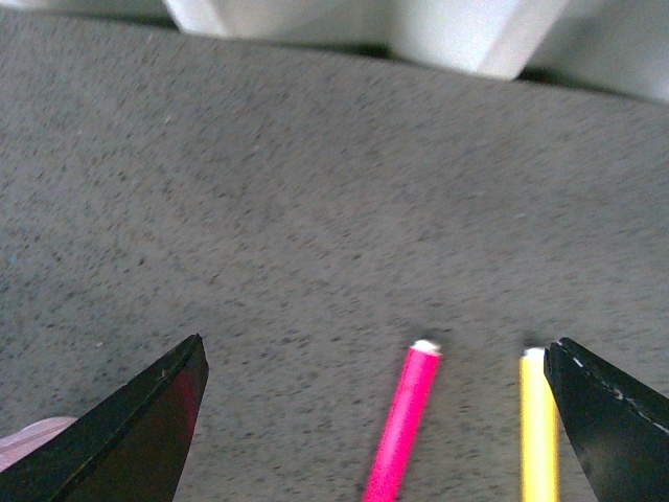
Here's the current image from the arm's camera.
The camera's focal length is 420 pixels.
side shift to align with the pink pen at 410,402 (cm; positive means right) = 2.9
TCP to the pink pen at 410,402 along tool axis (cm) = 6.7
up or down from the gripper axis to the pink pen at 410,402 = down
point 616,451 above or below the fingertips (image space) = below
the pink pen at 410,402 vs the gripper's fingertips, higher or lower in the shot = lower
